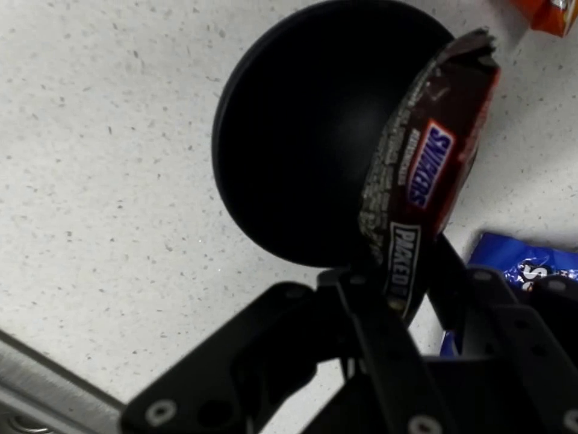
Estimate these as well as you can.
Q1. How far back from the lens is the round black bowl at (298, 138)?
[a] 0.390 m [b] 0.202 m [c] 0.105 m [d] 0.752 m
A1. b

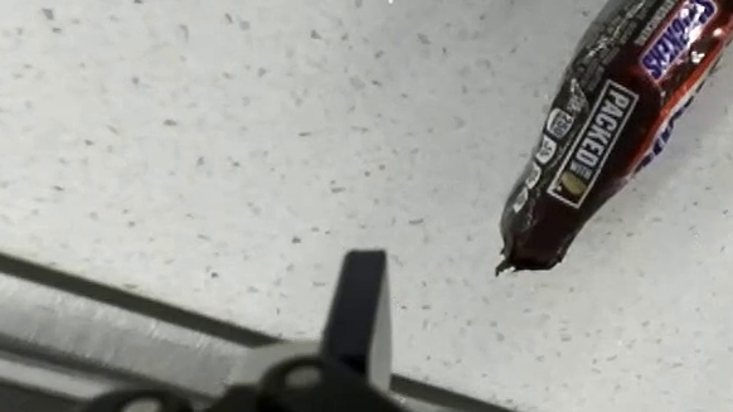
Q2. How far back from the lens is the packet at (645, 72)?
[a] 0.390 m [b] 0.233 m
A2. b

